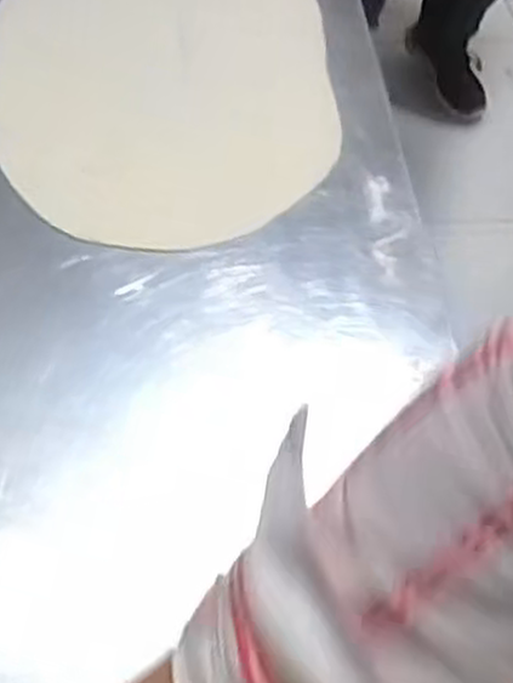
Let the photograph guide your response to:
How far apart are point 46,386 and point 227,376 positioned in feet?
0.34

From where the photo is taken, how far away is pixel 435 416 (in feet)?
0.88

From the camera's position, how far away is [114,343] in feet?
1.80

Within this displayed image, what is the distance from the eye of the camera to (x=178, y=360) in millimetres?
544

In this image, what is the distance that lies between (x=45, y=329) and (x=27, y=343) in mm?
14

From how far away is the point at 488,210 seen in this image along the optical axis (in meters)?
1.57

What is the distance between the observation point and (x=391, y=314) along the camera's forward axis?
567 mm

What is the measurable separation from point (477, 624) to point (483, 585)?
1.1 cm

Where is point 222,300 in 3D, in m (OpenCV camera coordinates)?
(-0.021, -0.026, 0.563)

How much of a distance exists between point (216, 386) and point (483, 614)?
29.1 centimetres

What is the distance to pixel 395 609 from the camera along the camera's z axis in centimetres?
26.7

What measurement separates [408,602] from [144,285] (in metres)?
0.34

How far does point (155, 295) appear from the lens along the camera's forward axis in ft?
1.84

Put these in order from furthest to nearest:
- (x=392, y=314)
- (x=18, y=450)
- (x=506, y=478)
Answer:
1. (x=392, y=314)
2. (x=18, y=450)
3. (x=506, y=478)

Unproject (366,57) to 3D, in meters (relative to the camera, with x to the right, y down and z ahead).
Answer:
(0.087, -0.223, 0.702)

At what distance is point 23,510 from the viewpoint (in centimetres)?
48.9

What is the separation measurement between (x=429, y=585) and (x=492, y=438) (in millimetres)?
43

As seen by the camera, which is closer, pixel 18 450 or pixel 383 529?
pixel 383 529

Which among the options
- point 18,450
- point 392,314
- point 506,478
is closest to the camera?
point 506,478

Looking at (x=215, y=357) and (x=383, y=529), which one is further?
(x=215, y=357)

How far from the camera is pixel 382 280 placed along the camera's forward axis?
58.4cm

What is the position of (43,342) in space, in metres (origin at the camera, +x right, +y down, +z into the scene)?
(-0.128, 0.001, 0.546)
